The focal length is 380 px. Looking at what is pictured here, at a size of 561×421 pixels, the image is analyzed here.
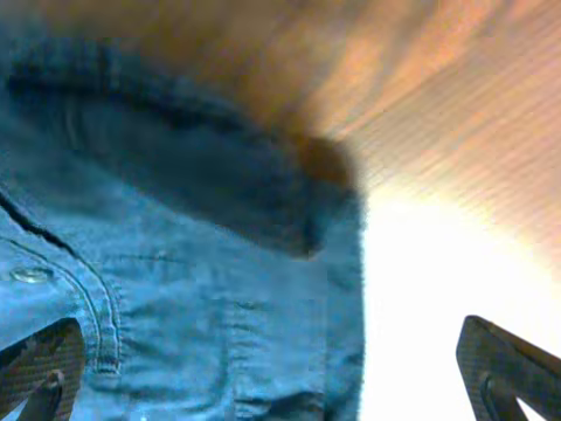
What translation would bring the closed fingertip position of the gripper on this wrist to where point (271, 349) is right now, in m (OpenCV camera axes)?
(-0.001, 0.039, 0.105)

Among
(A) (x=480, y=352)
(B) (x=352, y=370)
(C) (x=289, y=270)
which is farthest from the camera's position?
(B) (x=352, y=370)

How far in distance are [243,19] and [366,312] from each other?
0.150 meters

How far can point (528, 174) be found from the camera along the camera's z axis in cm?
16.7

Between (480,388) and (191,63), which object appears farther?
(191,63)

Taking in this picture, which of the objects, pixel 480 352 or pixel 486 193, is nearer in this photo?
pixel 480 352

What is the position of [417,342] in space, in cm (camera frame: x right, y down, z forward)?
(7.3, 7.0, 20.3)

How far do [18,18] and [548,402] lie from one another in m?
0.215

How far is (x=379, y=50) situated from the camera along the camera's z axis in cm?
15.2

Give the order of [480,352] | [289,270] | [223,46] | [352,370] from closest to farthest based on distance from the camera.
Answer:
[480,352]
[223,46]
[289,270]
[352,370]

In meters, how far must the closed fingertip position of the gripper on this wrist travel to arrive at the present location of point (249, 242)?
0.091

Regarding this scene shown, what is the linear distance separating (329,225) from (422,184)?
0.046m

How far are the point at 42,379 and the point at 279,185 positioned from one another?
11.7 cm

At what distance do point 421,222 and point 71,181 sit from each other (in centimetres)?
16.6

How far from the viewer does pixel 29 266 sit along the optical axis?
188 millimetres

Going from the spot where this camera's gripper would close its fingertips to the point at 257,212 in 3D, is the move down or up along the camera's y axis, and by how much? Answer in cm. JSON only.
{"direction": "up", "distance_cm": 3.4}

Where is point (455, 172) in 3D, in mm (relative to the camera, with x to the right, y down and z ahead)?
(77, -17, 169)

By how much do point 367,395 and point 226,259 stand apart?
11.8cm

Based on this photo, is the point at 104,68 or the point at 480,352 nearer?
the point at 480,352

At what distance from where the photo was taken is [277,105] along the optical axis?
0.535ft

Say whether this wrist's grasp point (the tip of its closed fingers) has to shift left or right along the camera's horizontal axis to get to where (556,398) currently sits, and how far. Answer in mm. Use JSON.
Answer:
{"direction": "right", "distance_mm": 50}

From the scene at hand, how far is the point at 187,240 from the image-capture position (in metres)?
0.185

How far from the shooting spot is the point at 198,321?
19.6cm

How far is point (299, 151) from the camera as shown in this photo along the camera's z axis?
17.0 centimetres

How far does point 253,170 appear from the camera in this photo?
171 millimetres

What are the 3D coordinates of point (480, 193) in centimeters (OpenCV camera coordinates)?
(8.9, -0.8, 17.1)

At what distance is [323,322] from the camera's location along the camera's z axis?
0.198 m
